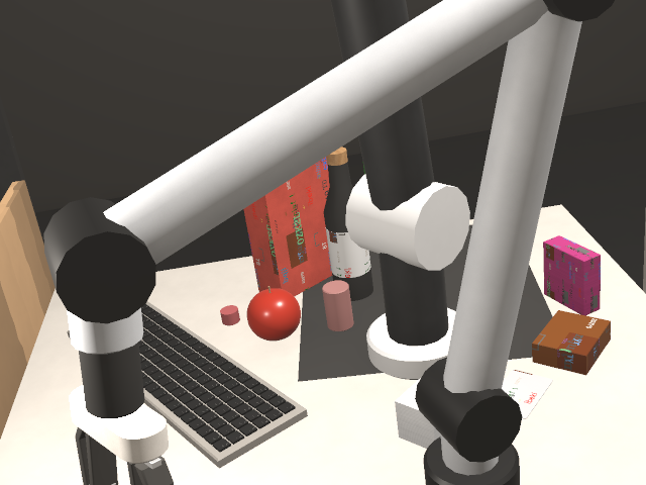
(1) If I'm looking through this camera, how far away is the cylinder located at (x=337, y=305)? Tell me briefly.
Solution: 47.9 inches, roughly.
(2) Is the card located at (x=525, y=389) farther from the camera than the bottle located at (x=340, y=246)? (yes/no)
Solution: no
(3) what depth is the box located at (x=571, y=342) at
Tell me briefly.
Solution: 42.8 inches or so.
(4) Distance from camera: which is greater, point (x=243, y=421) or point (x=556, y=281)? Tell me briefly.
Solution: I'd go with point (x=556, y=281).
(5) Taking depth into account, what's the distance between the cylinder located at (x=337, y=305) and the card located at (x=525, y=389)? Tell me briefly.
Solution: The distance is about 11.4 inches.
